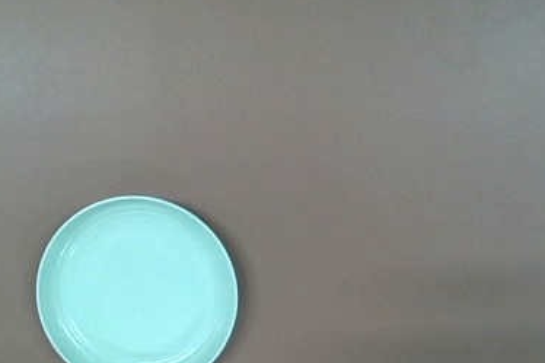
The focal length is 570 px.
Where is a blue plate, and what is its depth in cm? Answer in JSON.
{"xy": [136, 289], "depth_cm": 57.4}
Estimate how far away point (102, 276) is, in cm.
57.2
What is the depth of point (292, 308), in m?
0.576
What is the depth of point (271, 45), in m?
0.535
